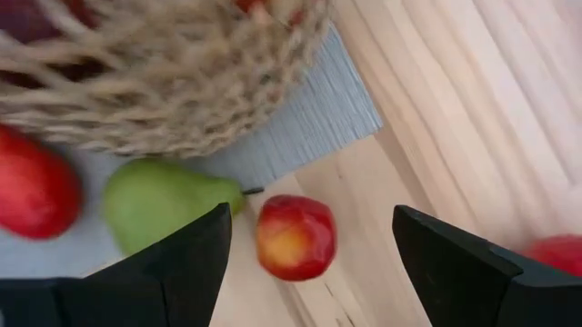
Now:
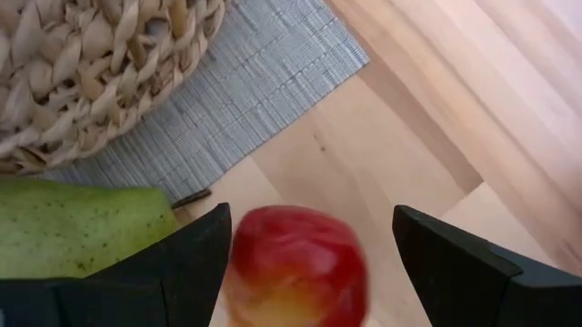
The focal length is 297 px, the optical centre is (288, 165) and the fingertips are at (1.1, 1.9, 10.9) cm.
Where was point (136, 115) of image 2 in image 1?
[236, 138]
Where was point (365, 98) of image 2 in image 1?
[374, 150]
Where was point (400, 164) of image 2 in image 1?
[387, 198]
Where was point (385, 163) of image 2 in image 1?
[378, 195]
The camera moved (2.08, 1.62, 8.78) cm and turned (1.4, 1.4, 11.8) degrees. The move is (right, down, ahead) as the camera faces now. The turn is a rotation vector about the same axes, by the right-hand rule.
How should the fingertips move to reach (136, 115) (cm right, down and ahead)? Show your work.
Same point in image 1: (236, 138)
Lens distortion: small
Corrected for the turn = (236, 138) rotated by (-1.4, -1.4, -11.8) degrees = (225, 157)
Parallax in x = 225 − 136 = 89 px
Pixels from centre = 225 − 288 = -63 px
Depth = (focal length × move right − pixels from centre × move ahead) ÷ parallax = (297 × 2.08 − (-63) × 8.78) ÷ 89 = (617.76 − (-553.14)) ÷ 89 = 1170.9 ÷ 89 = 13.2 cm
Right of the camera = (x − centre x) × depth ÷ focal length = (136 − 288) × 13.2 ÷ 297 = -6.8 cm
Down from the camera = (y − centre y) × depth ÷ focal length = (115 − 165) × 13.2 ÷ 297 = -2.2 cm
Offset = (right, down, depth) − fingertips = (-6.8, -2.2, 13.2) − (1.1, 1.9, 10.9) = (-7.9, -4.1, 2.3) cm
Between the fingers? no
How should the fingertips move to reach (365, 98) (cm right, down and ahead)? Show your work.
Same point in image 1: (374, 150)
Lens distortion: small
Corrected for the turn = (374, 150) rotated by (-1.4, -1.4, -11.8) degrees = (362, 141)
Parallax in y = 141 − 98 = 43 px
Pixels from centre = 141 − 165 = -24 px
Depth = (focal length × move down − pixels from centre × move ahead) ÷ parallax = (297 × 1.62 − (-24) × 8.78) ÷ 43 = (481.14 − (-210.72)) ÷ 43 = 691.86 ÷ 43 = 16.1 cm
Right of the camera = (x − centre x) × depth ÷ focal length = (365 − 288) × 16.1 ÷ 297 = 4.2 cm
Down from the camera = (y − centre y) × depth ÷ focal length = (98 − 165) × 16.1 ÷ 297 = -3.6 cm
Offset = (right, down, depth) − fingertips = (4.2, -3.6, 16.1) − (1.1, 1.9, 10.9) = (3.1, -5.5, 5.2) cm
Between the fingers? no
